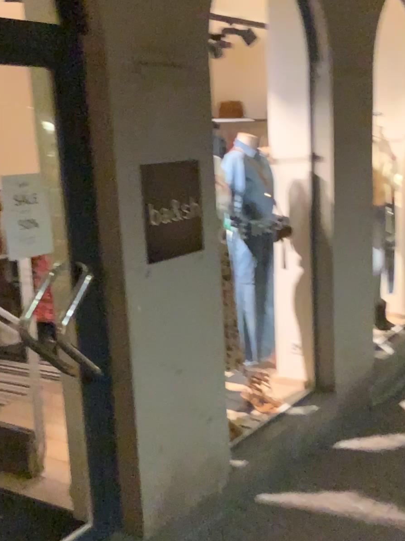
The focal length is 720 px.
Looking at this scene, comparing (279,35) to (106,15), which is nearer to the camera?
(106,15)

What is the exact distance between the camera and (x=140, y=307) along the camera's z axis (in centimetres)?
295

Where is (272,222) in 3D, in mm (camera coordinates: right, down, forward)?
(408, -278, 4207)

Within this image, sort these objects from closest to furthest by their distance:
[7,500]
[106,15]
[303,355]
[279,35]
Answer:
[106,15] < [7,500] < [279,35] < [303,355]

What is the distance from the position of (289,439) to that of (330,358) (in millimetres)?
707

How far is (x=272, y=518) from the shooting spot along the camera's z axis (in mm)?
3461

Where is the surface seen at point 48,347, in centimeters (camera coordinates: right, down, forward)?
(-69, 35, 325)

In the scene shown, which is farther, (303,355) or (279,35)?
(303,355)

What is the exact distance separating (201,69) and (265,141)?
144cm

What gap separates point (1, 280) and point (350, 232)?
7.03 feet

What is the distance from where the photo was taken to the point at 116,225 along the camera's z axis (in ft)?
9.28

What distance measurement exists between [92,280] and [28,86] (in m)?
0.77

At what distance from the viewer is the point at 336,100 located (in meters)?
4.34

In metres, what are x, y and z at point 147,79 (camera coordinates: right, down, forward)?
(-0.22, -0.75, 2.88)

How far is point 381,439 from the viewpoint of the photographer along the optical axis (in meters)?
4.45

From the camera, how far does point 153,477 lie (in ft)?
10.2

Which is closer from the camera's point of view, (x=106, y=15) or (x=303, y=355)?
(x=106, y=15)

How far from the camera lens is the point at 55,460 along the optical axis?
3725 mm

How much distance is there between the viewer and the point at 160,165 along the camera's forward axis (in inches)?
118

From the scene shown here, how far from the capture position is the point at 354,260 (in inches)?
181

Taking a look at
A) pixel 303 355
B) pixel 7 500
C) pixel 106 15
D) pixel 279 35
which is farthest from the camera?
pixel 303 355

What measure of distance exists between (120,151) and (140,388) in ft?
3.17

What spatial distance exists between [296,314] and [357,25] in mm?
1821
